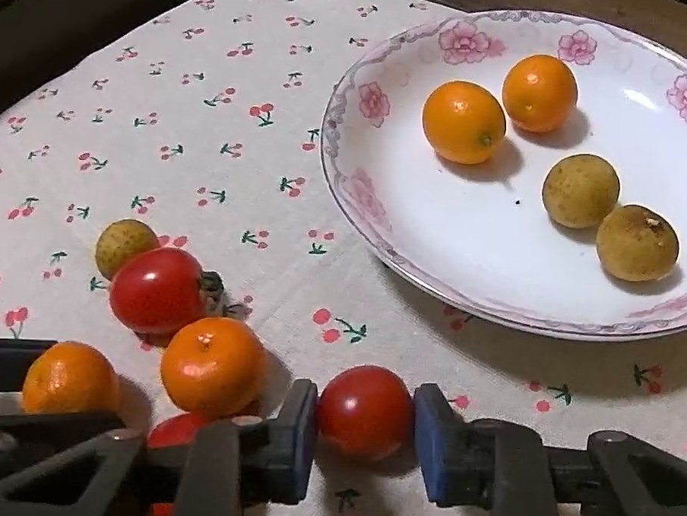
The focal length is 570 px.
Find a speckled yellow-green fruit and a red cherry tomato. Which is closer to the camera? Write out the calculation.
Speckled yellow-green fruit: pixel (127, 238), depth ~ 19.9 cm
Red cherry tomato: pixel (363, 402), depth ~ 13.9 cm
Depths: 13.9 < 19.9
Closer to the camera: red cherry tomato
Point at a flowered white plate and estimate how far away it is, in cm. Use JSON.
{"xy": [469, 234], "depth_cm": 20.9}
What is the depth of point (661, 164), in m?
0.221
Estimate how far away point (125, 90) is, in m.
0.296
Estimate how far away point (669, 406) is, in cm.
16.5
